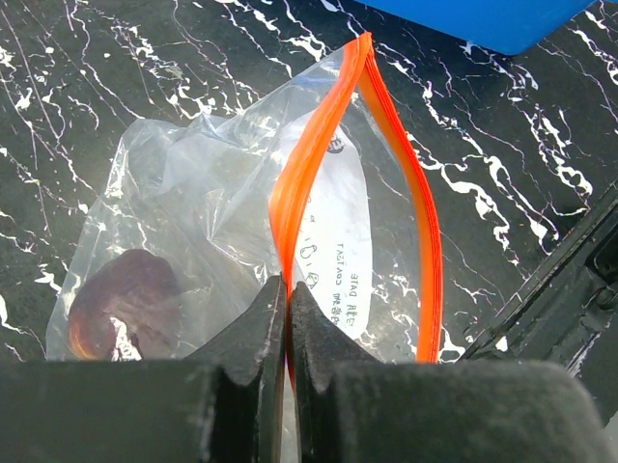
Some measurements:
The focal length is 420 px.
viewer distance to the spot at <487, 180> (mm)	416
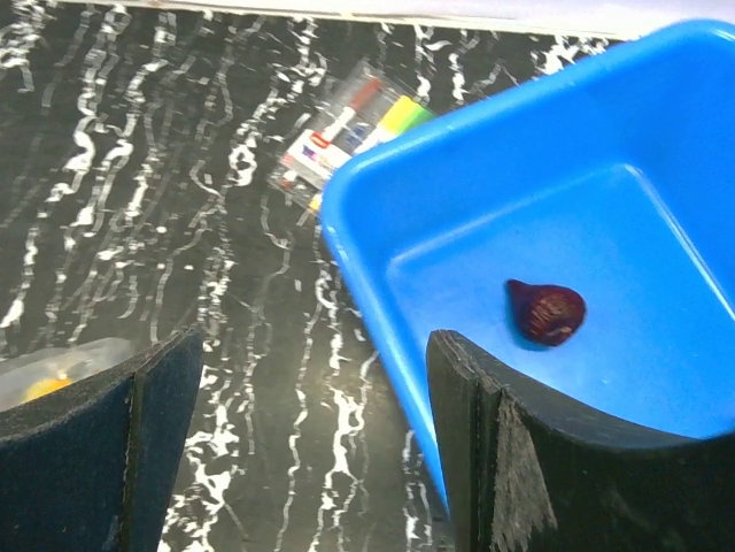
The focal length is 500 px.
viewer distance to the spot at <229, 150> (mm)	473
